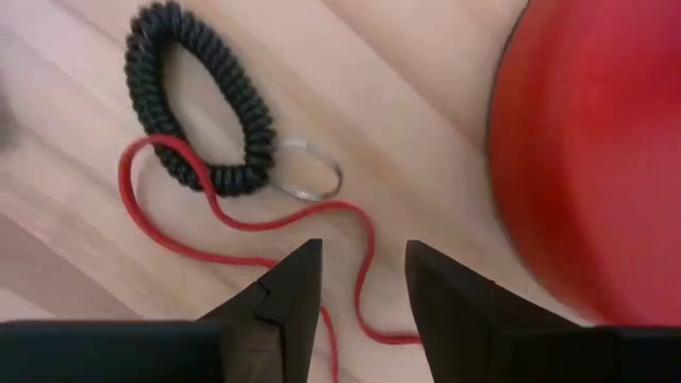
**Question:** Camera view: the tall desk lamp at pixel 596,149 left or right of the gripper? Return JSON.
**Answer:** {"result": "right"}

